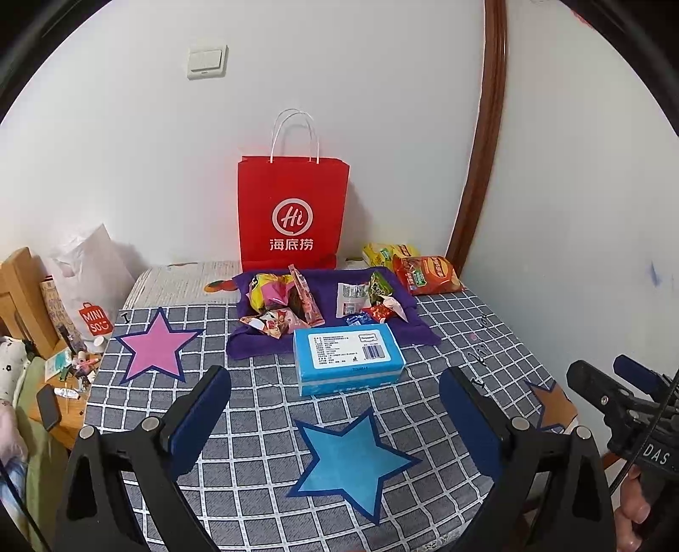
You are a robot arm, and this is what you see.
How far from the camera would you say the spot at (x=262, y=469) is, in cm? 25.6
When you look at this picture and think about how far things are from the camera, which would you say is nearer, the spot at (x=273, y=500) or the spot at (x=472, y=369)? spot at (x=273, y=500)
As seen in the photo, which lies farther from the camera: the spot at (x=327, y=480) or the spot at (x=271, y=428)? spot at (x=271, y=428)
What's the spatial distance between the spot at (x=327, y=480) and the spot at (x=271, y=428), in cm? 10.4
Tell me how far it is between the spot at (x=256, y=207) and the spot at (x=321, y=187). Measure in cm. 13.6
